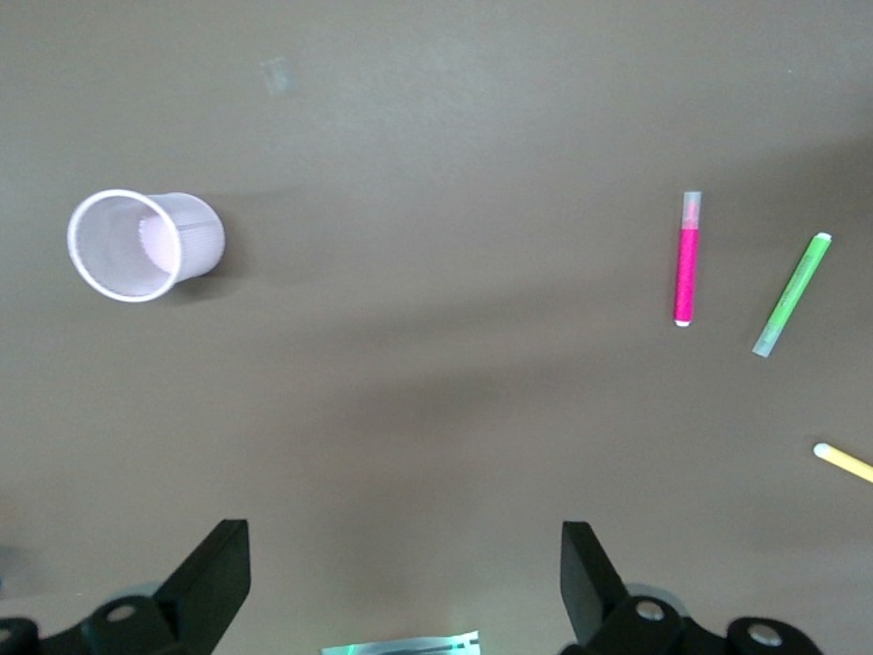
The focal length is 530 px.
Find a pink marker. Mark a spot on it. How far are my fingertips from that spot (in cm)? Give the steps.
Where the fingertips would meet: at (407, 533), depth ~ 16.4 cm
Pink marker: at (684, 313), depth ~ 52.8 cm
Forward = object depth - fingertip depth = 52.8 - 16.4 = 36.4 cm
Right of the fingertips ~ 25.4 cm
Down from the fingertips ~ -8.3 cm
Total distance = sqrt(forward**2 + right**2 + down**2) = sqrt(36.4**2 + 25.4**2 + (-8.3)**2) = 45.2 cm
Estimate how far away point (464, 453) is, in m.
0.58
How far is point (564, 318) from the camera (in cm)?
53.8
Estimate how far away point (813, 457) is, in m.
0.58
